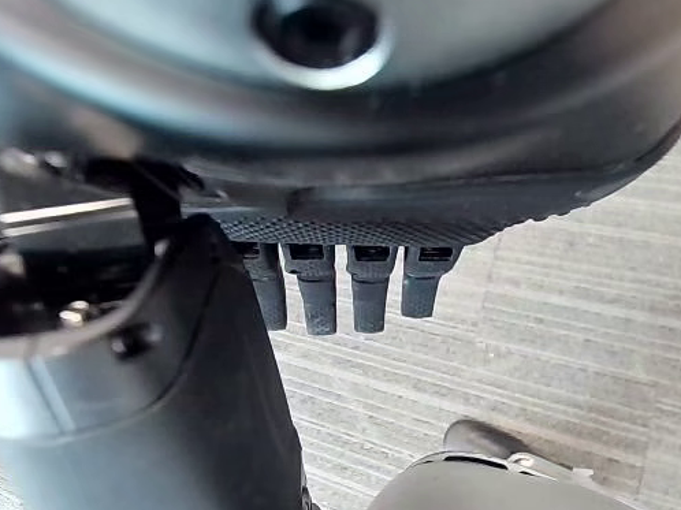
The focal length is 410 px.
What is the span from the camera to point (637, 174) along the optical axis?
7.0 cm

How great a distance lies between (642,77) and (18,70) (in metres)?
0.07

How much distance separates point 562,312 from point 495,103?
59.2 centimetres

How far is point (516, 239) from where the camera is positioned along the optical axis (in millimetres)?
603

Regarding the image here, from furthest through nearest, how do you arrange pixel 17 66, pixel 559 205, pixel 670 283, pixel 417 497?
1. pixel 670 283
2. pixel 417 497
3. pixel 559 205
4. pixel 17 66

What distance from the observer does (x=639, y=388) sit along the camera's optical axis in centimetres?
50.9

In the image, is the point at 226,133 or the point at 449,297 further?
the point at 449,297

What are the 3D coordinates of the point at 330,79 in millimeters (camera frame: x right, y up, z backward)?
(-1, 21, -50)

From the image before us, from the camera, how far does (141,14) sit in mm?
45

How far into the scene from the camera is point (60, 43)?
1.82 inches

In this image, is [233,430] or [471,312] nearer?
[233,430]

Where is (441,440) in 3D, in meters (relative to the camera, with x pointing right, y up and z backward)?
(0.149, -0.276, -0.589)

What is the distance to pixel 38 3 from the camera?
44 millimetres

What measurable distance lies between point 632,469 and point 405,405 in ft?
0.99

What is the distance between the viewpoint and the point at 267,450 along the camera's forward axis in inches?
2.62

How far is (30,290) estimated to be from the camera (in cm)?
5.6

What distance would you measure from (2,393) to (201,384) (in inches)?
0.82

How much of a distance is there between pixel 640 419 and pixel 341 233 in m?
0.61

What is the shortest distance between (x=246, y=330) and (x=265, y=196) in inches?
0.86

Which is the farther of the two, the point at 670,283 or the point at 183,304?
the point at 670,283

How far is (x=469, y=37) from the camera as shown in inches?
1.87

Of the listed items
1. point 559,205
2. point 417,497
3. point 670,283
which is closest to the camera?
point 559,205

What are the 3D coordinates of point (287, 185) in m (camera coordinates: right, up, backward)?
(-0.008, 0.011, -0.064)
